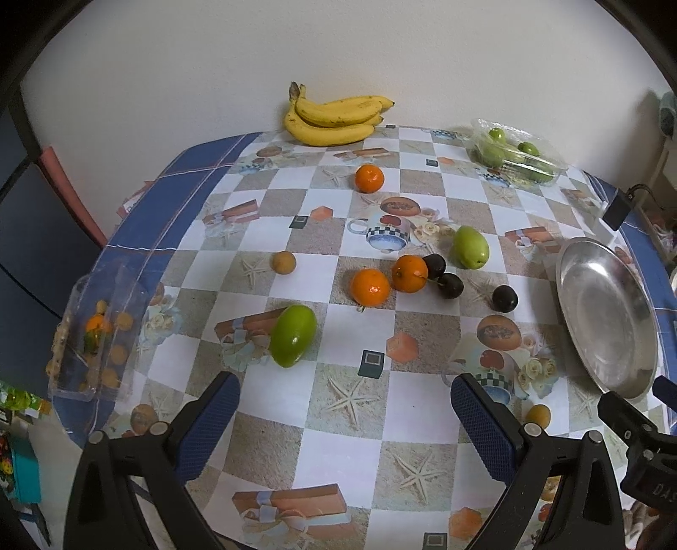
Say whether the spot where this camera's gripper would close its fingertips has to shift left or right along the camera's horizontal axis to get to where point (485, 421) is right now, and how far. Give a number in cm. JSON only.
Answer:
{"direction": "right", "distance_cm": 5.1}

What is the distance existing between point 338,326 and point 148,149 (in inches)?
32.46

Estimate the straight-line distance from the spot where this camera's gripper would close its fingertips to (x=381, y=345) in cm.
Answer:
11.0

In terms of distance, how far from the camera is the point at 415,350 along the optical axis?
0.23 meters

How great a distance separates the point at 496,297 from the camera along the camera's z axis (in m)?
0.23

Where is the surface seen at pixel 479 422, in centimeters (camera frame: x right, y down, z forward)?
(5.1, 4.6, 7.9)

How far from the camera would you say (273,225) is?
0.33 meters

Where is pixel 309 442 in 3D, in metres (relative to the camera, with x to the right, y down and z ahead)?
(-0.029, 0.123, 0.195)

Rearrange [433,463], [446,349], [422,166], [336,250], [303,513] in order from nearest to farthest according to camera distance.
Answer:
1. [303,513]
2. [433,463]
3. [446,349]
4. [336,250]
5. [422,166]

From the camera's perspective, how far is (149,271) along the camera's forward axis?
1.029ft

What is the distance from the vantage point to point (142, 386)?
22.5cm

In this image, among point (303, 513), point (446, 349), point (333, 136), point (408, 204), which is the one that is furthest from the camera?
point (333, 136)

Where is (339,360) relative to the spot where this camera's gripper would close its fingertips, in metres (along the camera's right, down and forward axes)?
(-0.003, 0.022, 0.100)

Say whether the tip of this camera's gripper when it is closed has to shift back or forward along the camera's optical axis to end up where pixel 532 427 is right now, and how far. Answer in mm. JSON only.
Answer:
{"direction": "back", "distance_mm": 68}

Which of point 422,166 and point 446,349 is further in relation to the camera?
point 422,166

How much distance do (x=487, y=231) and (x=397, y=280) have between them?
0.527ft

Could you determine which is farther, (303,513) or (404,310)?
(404,310)

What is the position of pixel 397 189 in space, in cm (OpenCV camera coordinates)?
(7.8, -15.5, 34.4)

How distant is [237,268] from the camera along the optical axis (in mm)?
297

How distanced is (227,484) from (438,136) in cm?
63.8

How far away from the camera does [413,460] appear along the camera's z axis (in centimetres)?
17.9

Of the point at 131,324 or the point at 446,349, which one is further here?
the point at 131,324

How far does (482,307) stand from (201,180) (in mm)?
527

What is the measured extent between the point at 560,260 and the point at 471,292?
0.423 feet

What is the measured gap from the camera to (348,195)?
0.34m

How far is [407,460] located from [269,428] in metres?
0.12

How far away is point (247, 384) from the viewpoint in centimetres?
22.5
